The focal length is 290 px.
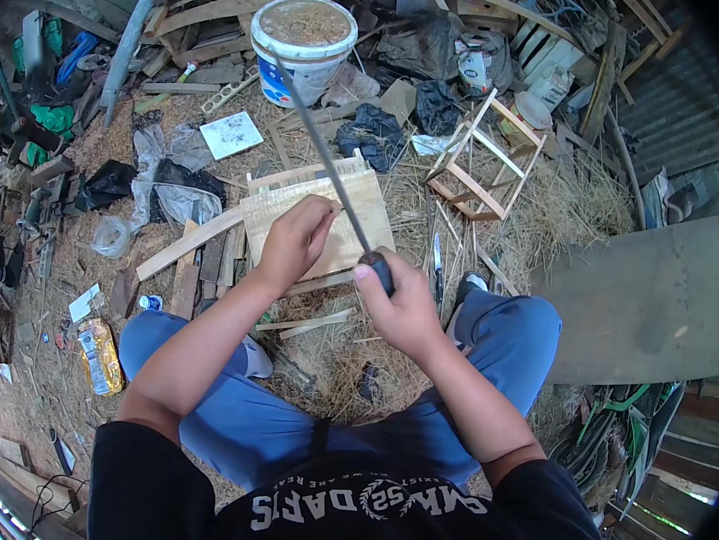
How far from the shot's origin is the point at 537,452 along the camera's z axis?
280 mm

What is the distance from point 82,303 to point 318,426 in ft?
3.261

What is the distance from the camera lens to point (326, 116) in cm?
85.4

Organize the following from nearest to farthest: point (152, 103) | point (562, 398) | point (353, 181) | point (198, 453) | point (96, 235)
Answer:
point (198, 453)
point (353, 181)
point (96, 235)
point (152, 103)
point (562, 398)

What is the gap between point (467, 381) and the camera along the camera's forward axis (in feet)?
0.996

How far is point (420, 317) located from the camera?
0.293 meters

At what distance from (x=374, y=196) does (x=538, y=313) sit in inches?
15.10

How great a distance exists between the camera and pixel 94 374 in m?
0.646

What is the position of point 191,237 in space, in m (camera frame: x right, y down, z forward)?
(-0.507, -0.101, 0.753)

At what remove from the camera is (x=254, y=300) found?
0.347 metres

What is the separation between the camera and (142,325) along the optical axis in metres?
0.328

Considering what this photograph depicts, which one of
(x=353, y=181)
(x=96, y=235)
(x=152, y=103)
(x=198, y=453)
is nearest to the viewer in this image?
(x=198, y=453)

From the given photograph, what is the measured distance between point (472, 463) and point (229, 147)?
1.039 metres

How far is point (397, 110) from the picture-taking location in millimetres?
885

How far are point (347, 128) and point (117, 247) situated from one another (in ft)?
2.768

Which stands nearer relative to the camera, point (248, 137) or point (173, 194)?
point (173, 194)

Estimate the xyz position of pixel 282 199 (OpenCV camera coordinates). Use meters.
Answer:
(-0.154, -0.143, 0.549)

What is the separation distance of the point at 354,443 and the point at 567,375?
0.846 metres

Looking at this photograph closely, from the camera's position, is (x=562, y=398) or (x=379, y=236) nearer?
(x=379, y=236)

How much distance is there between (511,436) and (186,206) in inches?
38.95

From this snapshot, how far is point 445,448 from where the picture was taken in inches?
15.45

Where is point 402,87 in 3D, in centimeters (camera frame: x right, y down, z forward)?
(17.1, -67.5, 89.1)

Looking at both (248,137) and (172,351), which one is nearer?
(172,351)
